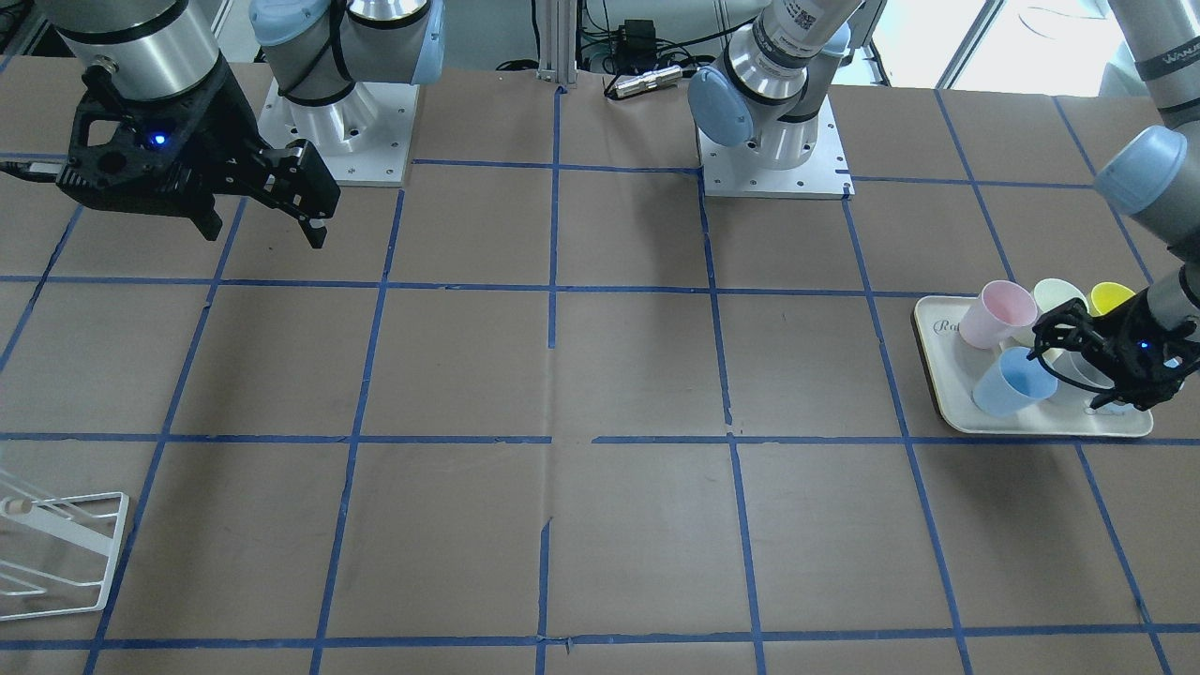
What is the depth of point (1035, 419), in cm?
90.0
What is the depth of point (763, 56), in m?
0.823
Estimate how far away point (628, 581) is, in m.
0.769
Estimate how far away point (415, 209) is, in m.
1.035
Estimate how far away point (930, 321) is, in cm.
96.9
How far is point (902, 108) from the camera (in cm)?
121.0
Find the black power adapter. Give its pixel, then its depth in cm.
(637, 37), 226.8 cm
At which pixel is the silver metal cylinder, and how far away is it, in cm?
(647, 81), 117.8 cm
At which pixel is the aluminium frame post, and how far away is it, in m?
(557, 63), 1.158 m
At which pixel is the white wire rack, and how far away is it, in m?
(95, 522), 0.768 m
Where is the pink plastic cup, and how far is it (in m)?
(1002, 308), 0.935 m
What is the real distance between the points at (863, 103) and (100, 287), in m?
1.289
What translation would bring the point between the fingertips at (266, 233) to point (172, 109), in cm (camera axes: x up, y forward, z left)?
5.3, -15.2, -1.9
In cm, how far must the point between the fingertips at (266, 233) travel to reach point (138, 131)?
17.3
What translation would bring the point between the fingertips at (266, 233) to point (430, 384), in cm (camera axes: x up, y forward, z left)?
-15.1, 32.2, -5.7
